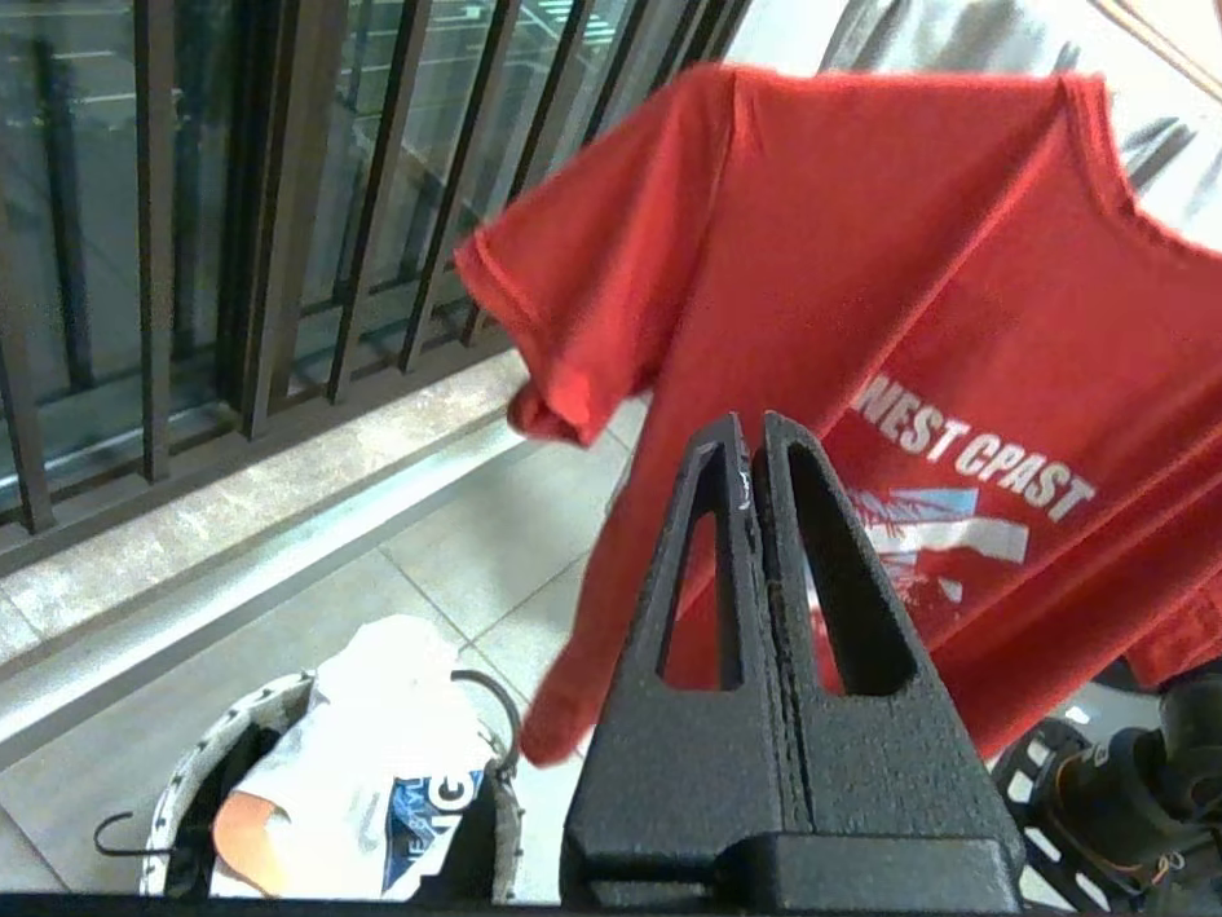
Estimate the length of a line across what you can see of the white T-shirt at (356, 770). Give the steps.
Real size ≈ 20.2 cm
Endpoints: (293, 726), (447, 834)
Apparent size = √((447 - 293)² + (834 - 726)²) = 188 px
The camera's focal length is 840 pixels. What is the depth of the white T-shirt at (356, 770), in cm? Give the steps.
Distance = focal length · real size / apparent size = 840 · 20.2 / 188 = 90.3 cm
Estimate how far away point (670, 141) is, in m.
0.373
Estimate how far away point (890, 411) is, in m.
0.422
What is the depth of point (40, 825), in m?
1.027
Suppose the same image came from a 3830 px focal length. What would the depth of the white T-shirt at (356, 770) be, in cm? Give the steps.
Distance = focal length · real size / apparent size = 3830 · 20.2 / 188 = 411.5 cm
